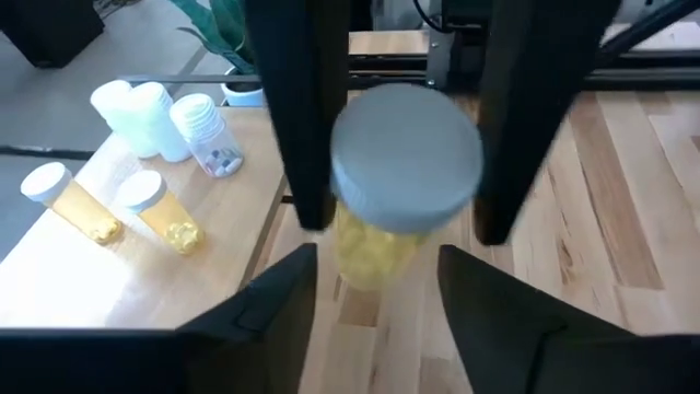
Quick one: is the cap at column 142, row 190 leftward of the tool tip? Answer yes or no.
Yes.
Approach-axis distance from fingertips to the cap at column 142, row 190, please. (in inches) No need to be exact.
The cap at column 142, row 190 is 4 inches ahead.
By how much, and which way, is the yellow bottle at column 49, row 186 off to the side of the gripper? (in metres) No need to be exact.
Roughly 0.20 metres to the left for the yellow bottle at column 49, row 186.
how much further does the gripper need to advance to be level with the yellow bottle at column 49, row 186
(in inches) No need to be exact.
Around 4 inches forward.
